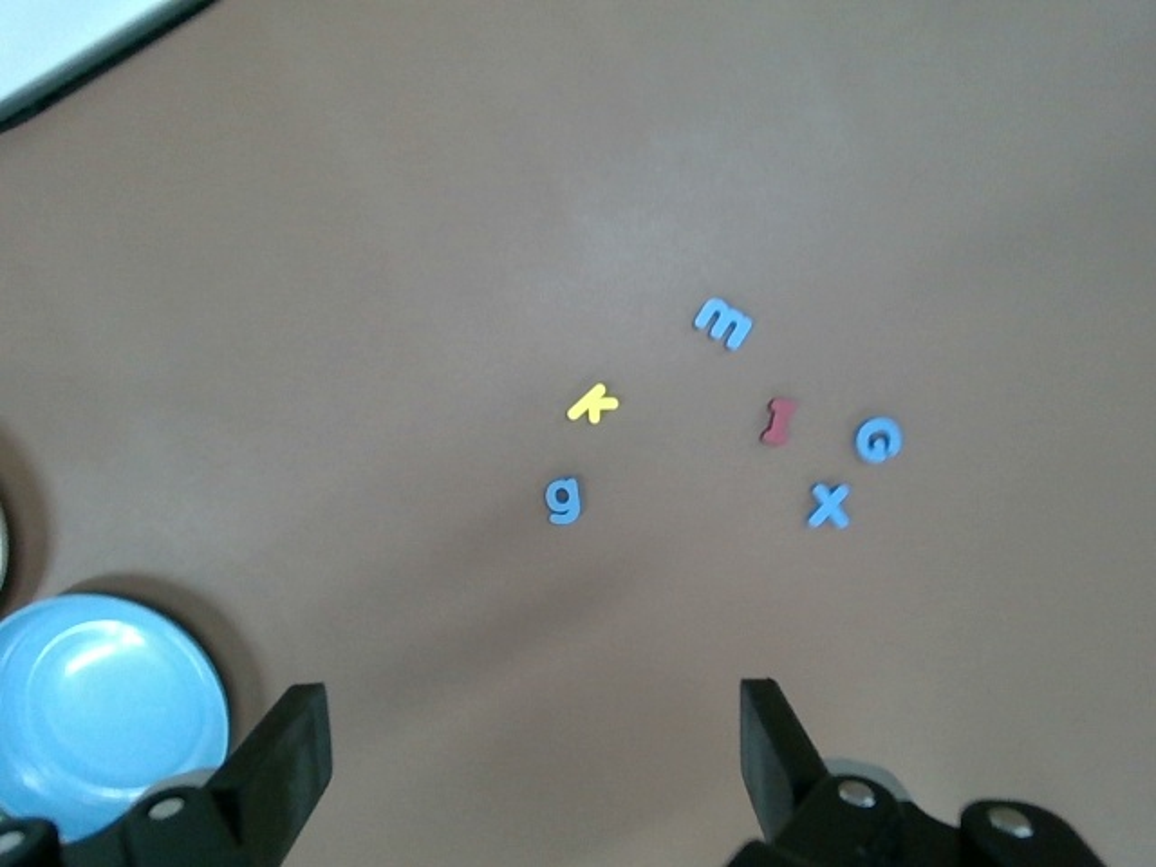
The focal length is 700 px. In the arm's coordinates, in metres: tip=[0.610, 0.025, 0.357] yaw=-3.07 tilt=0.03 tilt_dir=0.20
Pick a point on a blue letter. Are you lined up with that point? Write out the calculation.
Blue letter: at (564, 501)
Where the gripper would land: (578, 460)
Error right in the image: about -0.010 m
Error up in the image: about -0.030 m
Image right, in the arm's axes = (cos(yaw), sin(yaw)) = (cos(-3.07), sin(-3.07)) = (-0.997, -0.072)
Image up, in the arm's axes = (-sin(yaw), cos(yaw)) = (0.072, -0.997)
Move = error right * image right + error up * image up = -0.010 * (-0.997, -0.072) + (-0.030) * (0.072, -0.997) = (0.008, 0.031) m
Goal = tip + move = (0.610, 0.025) + (0.008, 0.031) = (0.618, 0.056) m
Length of the move = sqrt(0.008^2 + 0.031^2) = 0.032 m
Lined up (within 0.02 m)? 0.032 >= 0.02, so no
